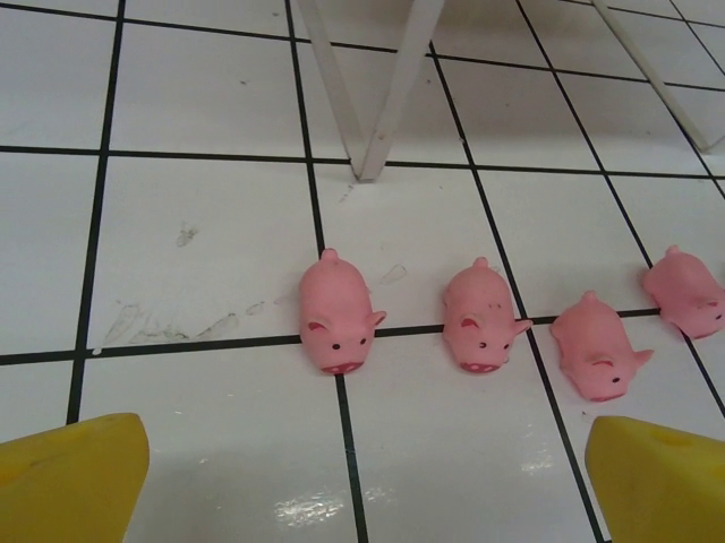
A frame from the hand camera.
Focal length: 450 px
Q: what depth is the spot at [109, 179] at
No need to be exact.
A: 21 centimeters.
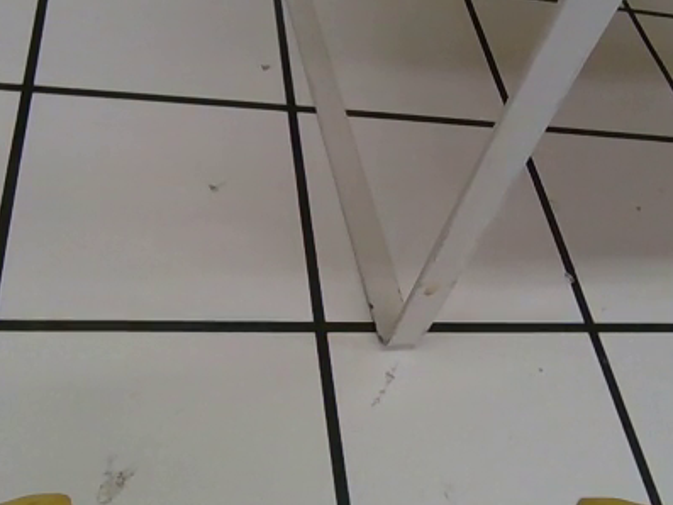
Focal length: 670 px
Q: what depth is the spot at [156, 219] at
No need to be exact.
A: 22 centimeters.
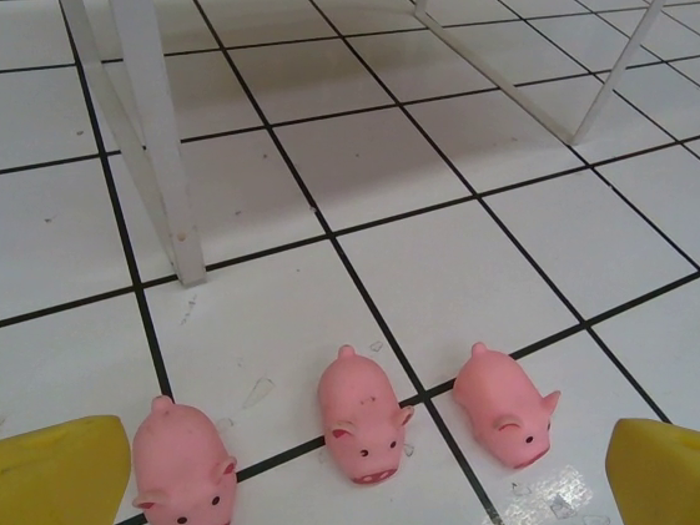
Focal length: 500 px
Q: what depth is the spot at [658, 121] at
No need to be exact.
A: 39 centimeters.
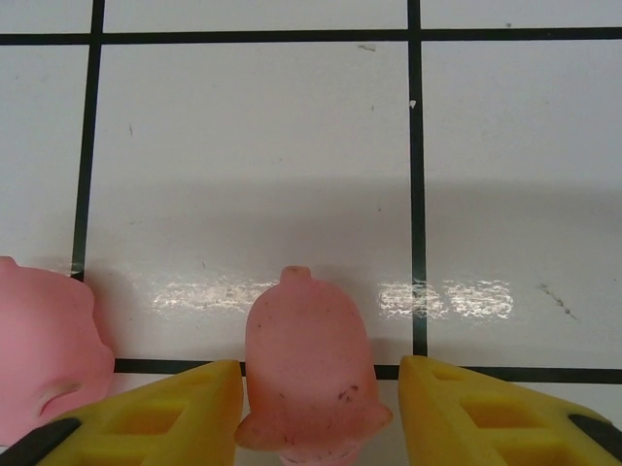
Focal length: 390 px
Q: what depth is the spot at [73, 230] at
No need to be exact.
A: 11 centimeters.
